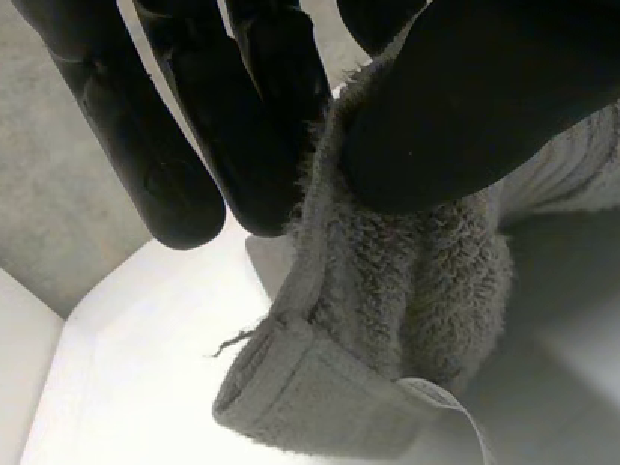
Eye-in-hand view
**Question:** How far does the camera sit from point (x=178, y=363)? [millimetres]
**Answer:** approximately 394 millimeters

**Question:** Between point (x=154, y=410) and point (x=568, y=355), what's the distance? [millimetres]
**Answer:** approximately 262 millimeters

**Question:** How far off is point (x=519, y=462) from whoever took this picture? [millimetres]
**Answer:** approximately 178 millimeters

**Question:** Is point (x=98, y=217) more than 1000 millimeters from where the picture was taken? True or false?
**Answer:** false

